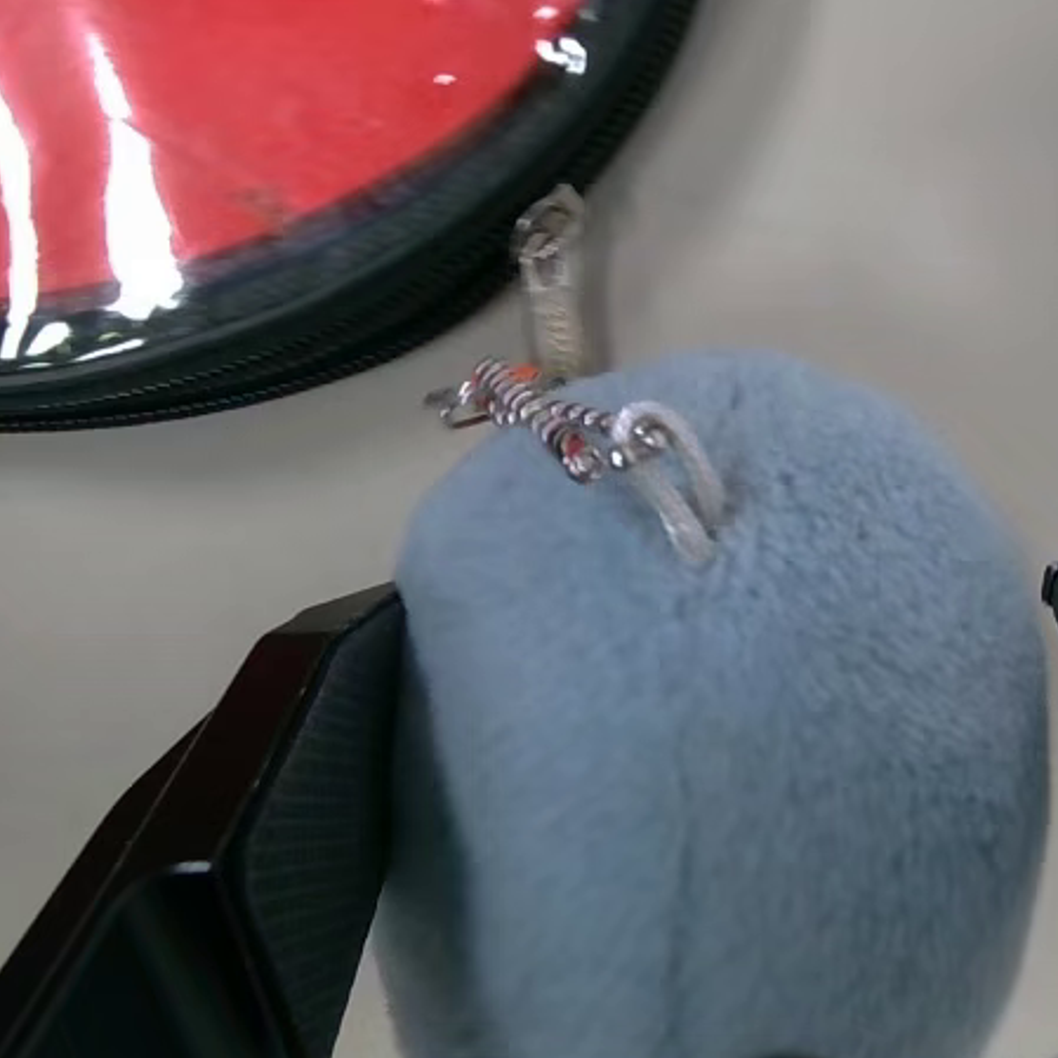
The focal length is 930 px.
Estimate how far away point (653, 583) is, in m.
0.077
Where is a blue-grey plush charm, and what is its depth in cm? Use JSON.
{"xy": [708, 759], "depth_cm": 7.2}
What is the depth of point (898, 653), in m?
0.078
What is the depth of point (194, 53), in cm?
11.9
